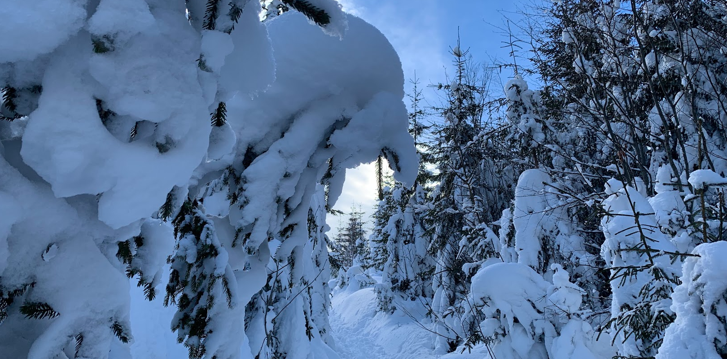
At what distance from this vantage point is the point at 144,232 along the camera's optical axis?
69.2 inches

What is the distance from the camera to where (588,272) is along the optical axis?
304 inches

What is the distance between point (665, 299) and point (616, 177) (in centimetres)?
539

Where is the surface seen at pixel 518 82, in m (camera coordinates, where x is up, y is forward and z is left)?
(2.30, 8.83, -3.68)

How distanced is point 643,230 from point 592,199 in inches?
58.7

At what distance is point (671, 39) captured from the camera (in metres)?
6.28

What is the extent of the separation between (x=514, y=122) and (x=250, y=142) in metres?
7.93

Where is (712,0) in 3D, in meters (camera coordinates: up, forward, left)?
(3.13, 6.52, -6.11)

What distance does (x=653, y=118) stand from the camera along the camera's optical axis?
6.64 metres

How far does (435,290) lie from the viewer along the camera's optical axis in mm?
13508

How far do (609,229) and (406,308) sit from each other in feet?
41.9

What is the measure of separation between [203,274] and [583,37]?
282 inches

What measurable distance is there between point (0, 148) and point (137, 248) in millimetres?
704

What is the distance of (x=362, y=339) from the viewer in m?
14.6

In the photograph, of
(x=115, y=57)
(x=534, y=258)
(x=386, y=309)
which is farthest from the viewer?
(x=386, y=309)

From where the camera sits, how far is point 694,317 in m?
2.45

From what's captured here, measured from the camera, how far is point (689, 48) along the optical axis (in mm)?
6297

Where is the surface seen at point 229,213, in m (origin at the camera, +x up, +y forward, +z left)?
(-0.23, 2.51, 0.90)

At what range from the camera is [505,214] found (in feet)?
25.9

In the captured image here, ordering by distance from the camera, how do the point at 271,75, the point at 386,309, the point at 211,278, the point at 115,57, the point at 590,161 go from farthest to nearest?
1. the point at 386,309
2. the point at 590,161
3. the point at 211,278
4. the point at 271,75
5. the point at 115,57

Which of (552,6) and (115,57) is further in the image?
(552,6)

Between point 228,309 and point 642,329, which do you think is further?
point 642,329

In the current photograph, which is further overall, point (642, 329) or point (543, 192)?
point (543, 192)
